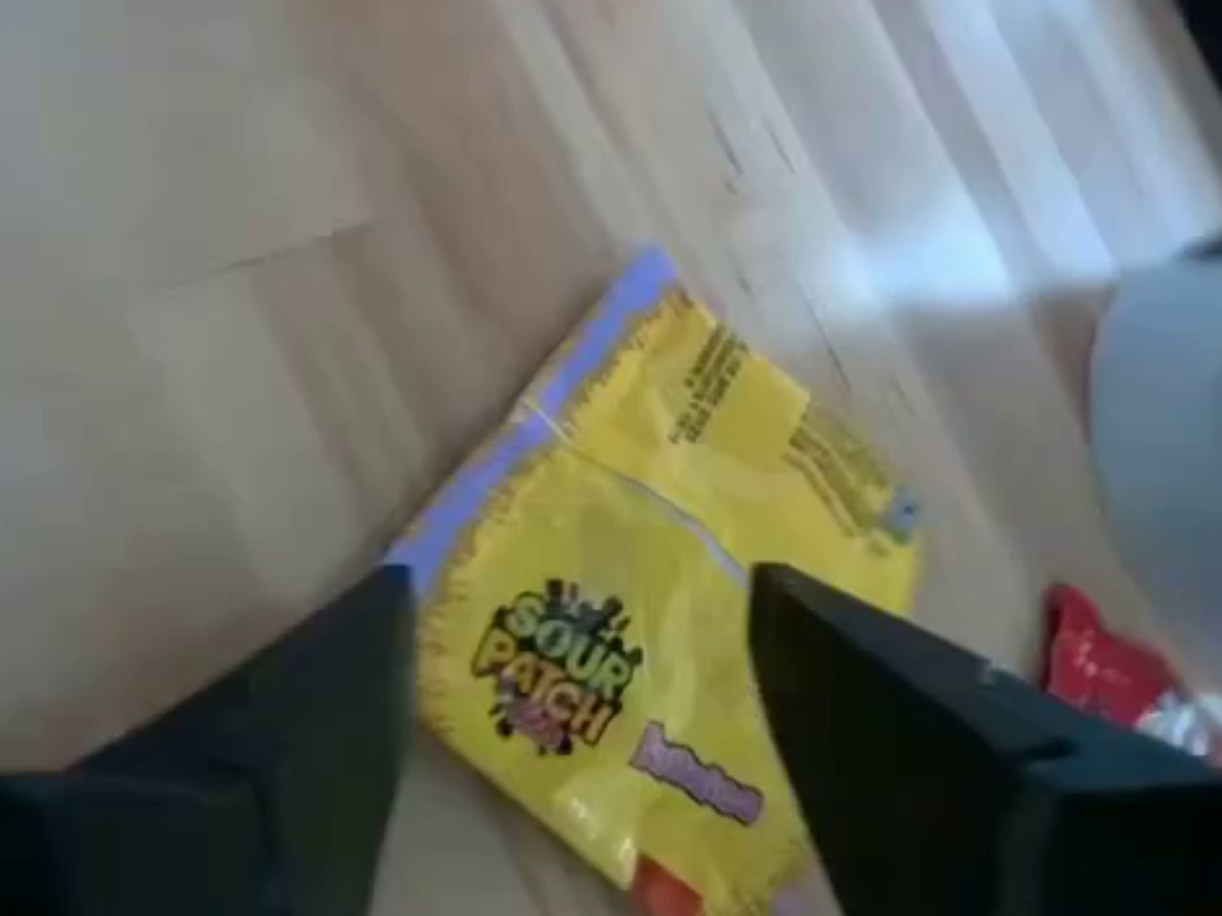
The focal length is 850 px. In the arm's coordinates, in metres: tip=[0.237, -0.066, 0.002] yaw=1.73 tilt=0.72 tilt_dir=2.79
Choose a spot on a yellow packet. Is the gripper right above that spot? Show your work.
Yellow packet: pixel (644, 600)
Spot straight below the gripper: (562, 602)
Error right in the picture ≈ 0.013 m
Error up in the picture ≈ 0.001 m
Picture right, in the arm's axes = (cos(yaw), sin(yaw)) = (cos(1.73), sin(1.73)) = (-0.159, 0.987)
Picture up, in the arm's axes = (-sin(yaw), cos(yaw)) = (-0.987, -0.159)
Move = error right × picture right + error up × picture up = 0.013 × (-0.159, 0.987) + 0.001 × (-0.987, -0.159) = (-0.003, 0.013) m
Target = tip + move = (0.237, -0.066) + (-0.003, 0.013) = (0.234, -0.053) m
Distance to move = √((-0.003)² + 0.013²) = 0.013 m
Lined up (within 0.02 m)? 0.013 < 0.02, so yes
